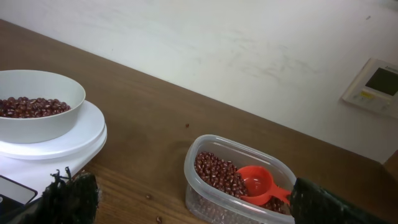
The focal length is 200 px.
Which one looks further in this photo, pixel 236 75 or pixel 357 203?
pixel 236 75

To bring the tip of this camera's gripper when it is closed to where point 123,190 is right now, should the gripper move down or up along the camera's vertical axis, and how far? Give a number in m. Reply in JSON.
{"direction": "down", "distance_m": 0.072}

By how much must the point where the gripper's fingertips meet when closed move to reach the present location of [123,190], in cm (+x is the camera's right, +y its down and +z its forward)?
(-10.0, 7.2, 17.8)

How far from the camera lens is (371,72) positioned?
508 millimetres

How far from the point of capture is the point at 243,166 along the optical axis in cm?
32.4

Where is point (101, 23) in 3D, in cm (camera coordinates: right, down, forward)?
(-28.6, -26.0, 59.5)

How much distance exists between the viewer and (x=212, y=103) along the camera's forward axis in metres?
0.60

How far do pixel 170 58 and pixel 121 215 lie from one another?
45.9cm

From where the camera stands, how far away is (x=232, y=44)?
0.55 meters

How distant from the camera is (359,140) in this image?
1.980 ft

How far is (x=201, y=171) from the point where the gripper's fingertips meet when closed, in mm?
184

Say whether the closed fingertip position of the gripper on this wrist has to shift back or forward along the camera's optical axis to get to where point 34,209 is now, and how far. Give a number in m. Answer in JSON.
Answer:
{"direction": "back", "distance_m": 0.034}

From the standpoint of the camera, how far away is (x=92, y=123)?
308mm

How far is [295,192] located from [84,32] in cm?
70.9

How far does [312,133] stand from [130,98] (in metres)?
0.54

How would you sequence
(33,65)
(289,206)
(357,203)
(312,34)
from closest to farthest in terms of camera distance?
(289,206) → (357,203) → (33,65) → (312,34)

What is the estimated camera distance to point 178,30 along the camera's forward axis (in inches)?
22.26

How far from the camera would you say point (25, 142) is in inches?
9.42

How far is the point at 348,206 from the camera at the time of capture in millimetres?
64

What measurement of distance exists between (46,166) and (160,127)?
0.691 ft

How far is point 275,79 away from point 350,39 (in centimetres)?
19.7

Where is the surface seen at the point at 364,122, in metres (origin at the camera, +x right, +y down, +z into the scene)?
(0.483, 0.031, 0.576)

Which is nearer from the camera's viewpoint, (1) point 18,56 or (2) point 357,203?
(2) point 357,203

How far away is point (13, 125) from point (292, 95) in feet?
1.98

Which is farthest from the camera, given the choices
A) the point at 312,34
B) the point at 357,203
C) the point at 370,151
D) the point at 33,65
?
the point at 370,151

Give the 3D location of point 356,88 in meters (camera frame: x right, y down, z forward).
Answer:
(0.424, -0.061, 0.531)

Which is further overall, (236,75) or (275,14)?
(236,75)
